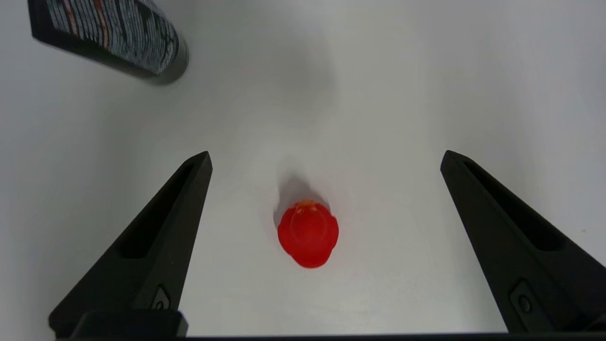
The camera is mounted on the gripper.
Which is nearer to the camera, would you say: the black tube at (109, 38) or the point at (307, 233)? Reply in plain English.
Out of the black tube at (109, 38) and the point at (307, 233), closest to the camera is the black tube.

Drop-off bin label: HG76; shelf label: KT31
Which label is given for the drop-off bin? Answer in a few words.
HG76

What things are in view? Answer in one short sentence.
A small rounded red object with a bit of orange and a dark container with printed text are on a pale surface, with two dark gripper fingers at the edges.

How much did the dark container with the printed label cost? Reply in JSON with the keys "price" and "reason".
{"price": null, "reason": "The photo can't show what the container cost."}

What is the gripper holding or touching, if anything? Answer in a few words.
Nothing; its fingers are open.

